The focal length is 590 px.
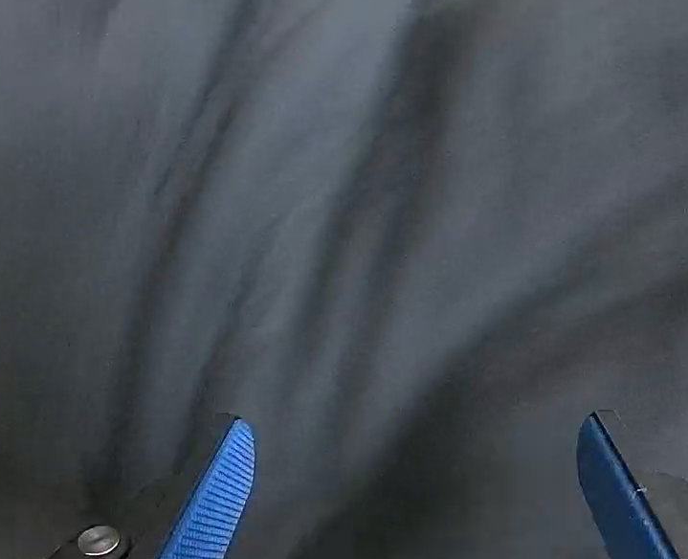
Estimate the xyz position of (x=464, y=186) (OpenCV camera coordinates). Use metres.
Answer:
(0.039, -0.031, 0.189)

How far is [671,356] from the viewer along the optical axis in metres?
0.14

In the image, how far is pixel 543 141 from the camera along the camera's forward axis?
7.27 inches

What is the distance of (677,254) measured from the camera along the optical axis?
154mm

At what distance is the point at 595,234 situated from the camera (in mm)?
167

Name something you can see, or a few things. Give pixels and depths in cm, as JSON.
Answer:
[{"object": "large black fabric garment", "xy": [510, 190], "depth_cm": 18.2}]

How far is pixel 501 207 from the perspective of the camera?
0.595ft

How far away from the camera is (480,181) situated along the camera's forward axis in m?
0.19

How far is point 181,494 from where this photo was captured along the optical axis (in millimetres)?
90

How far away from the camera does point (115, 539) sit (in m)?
0.08
